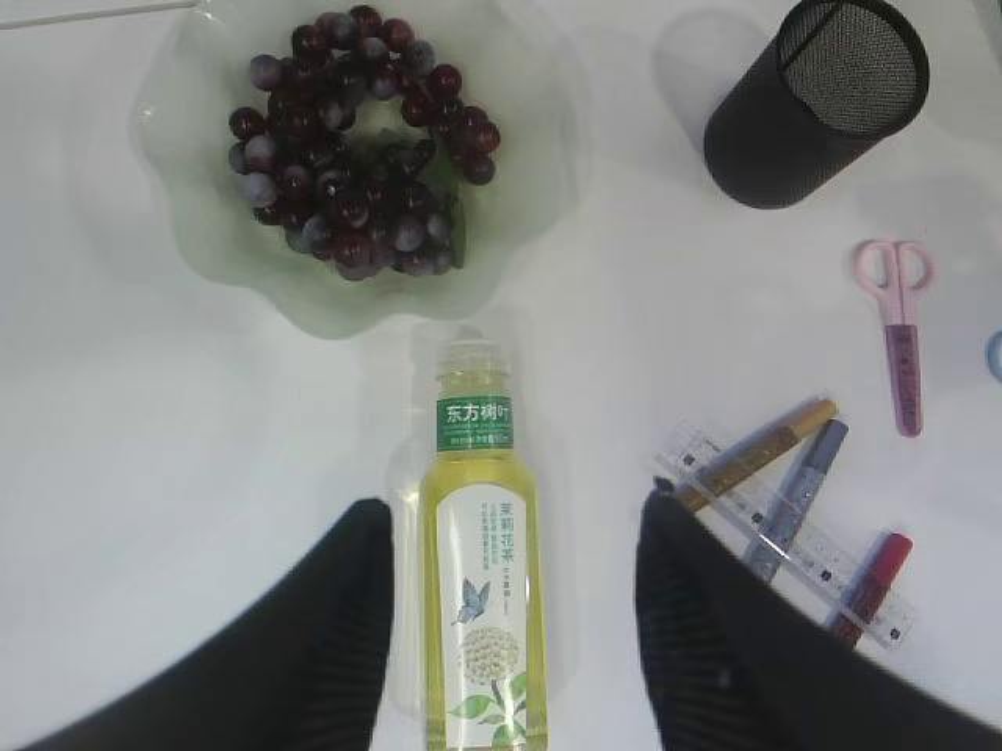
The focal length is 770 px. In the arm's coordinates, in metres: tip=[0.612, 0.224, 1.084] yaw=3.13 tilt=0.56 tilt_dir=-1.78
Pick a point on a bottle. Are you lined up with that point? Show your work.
Bottle: at (481, 585)
Going straight down, the gripper lands at: (441, 508)
Gap right in the image ≈ 0.019 m
Gap up in the image ≈ -0.036 m
Image right, in the arm's axes = (cos(yaw), sin(yaw)) = (cos(3.13), sin(3.13)) = (-1.000, 0.012)
Image up, in the arm's axes = (-sin(yaw), cos(yaw)) = (-0.012, -1.000)
Move = gap right × image right + gap up × image up = 0.019 × (-1.000, 0.012) + (-0.036) × (-0.012, -1.000) = (-0.019, 0.036) m
Goal = tip + move = (0.612, 0.224) + (-0.019, 0.036) = (0.593, 0.260) m
Distance to move = √((-0.019)² + 0.036²) = 0.041 m
Lined up (within 0.02 m)? 0.041 ≥ 0.02, so no
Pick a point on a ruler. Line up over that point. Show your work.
Ruler: at (811, 556)
Going straight down, the gripper lands at: (441, 508)
Gap right in the image ≈ 0.213 m
Gap up in the image ≈ -0.026 m
Image right, in the arm's axes = (cos(yaw), sin(yaw)) = (cos(3.13), sin(3.13)) = (-1.000, 0.012)
Image up, in the arm's axes = (-sin(yaw), cos(yaw)) = (-0.012, -1.000)
Move = gap right × image right + gap up × image up = 0.213 × (-1.000, 0.012) + (-0.026) × (-0.012, -1.000) = (-0.213, 0.029) m
Goal = tip + move = (0.612, 0.224) + (-0.213, 0.029) = (0.399, 0.253) m
Distance to move = √((-0.213)² + 0.029²) = 0.215 m
Lined up already (within 0.02 m)? 0.215 ≥ 0.02, so no
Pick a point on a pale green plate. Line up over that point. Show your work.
Pale green plate: at (196, 85)
Going straight down, the gripper lands at: (441, 508)
Gap right in the image ≈ -0.134 m
Gap up in the image ≈ 0.217 m
Image right, in the arm's axes = (cos(yaw), sin(yaw)) = (cos(3.13), sin(3.13)) = (-1.000, 0.012)
Image up, in the arm's axes = (-sin(yaw), cos(yaw)) = (-0.012, -1.000)
Move = gap right × image right + gap up × image up = -0.134 × (-1.000, 0.012) + 0.217 × (-0.012, -1.000) = (0.131, -0.219) m
Goal = tip + move = (0.612, 0.224) + (0.131, -0.219) = (0.743, 0.005) m
Distance to move = √(0.131² + (-0.219)²) = 0.255 m
Lined up already (within 0.02 m)? 0.255 ≥ 0.02, so no
